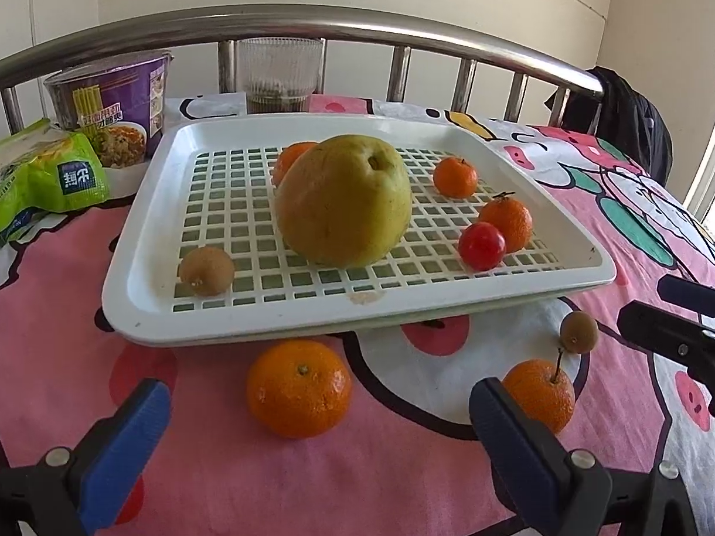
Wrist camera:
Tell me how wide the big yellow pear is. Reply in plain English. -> From the image, the width of the big yellow pear is estimated at 0.069 m.
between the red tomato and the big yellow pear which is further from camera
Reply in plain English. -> From the camera's viewpoint, the farther of the red tomato and the big yellow pear is the red tomato.
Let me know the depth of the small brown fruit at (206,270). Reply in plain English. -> In this image, the depth of the small brown fruit at (206,270) is roughly 0.166 m.
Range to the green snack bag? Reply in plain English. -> Measured from the camera, the green snack bag is 0.202 m away.
